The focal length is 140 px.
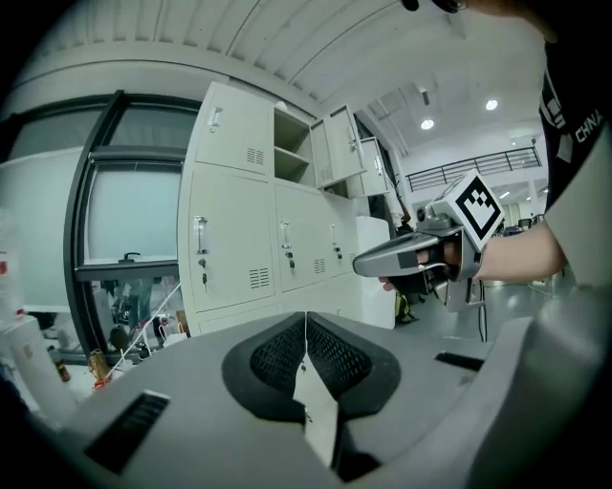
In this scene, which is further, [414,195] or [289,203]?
[414,195]

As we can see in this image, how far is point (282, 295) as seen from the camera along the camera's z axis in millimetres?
525

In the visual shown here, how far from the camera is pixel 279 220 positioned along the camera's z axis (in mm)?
547

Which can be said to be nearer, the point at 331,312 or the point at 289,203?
the point at 289,203

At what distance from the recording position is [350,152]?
0.59m

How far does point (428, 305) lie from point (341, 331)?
2.11m

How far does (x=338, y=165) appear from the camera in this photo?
628 mm

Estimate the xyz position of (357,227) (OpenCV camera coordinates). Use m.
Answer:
(0.339, -0.100, 0.929)

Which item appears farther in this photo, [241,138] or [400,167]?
[400,167]

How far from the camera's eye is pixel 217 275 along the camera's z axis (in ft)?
1.26

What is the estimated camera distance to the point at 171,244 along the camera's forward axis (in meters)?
0.81

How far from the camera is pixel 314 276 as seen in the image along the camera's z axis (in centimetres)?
63.8

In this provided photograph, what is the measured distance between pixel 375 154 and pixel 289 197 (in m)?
0.72

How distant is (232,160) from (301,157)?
495mm

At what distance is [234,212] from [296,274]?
33.0 centimetres

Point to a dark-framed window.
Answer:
(135, 209)

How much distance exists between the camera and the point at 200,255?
35.8cm

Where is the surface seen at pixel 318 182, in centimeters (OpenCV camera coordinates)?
(6.6, -30.9, 71.2)
